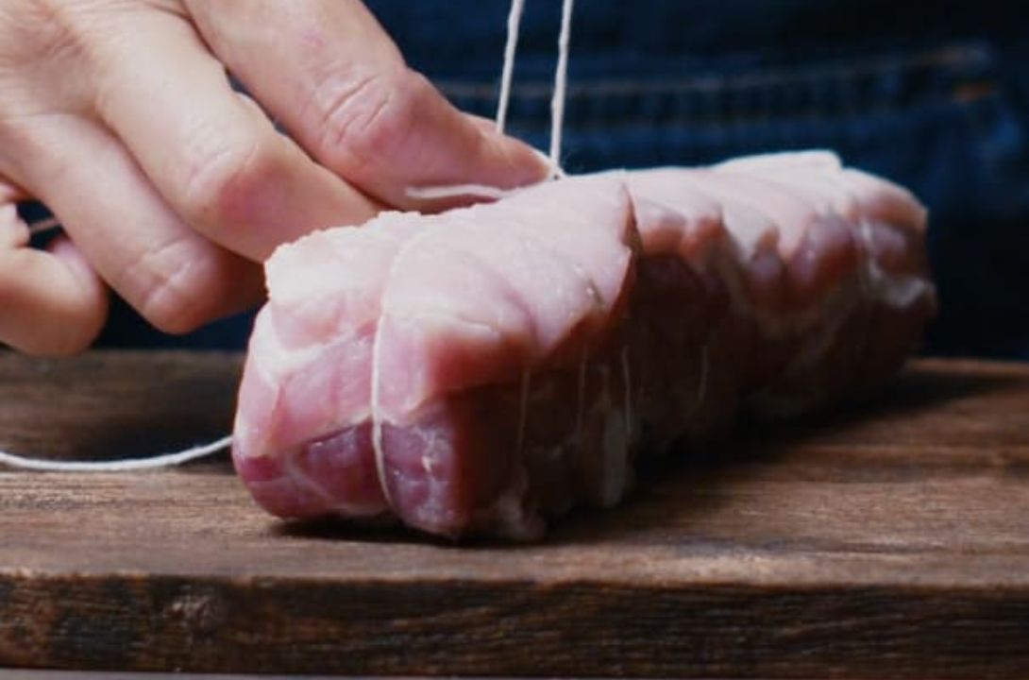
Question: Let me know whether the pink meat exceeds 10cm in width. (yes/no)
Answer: no

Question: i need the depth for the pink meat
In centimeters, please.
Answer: 63.3

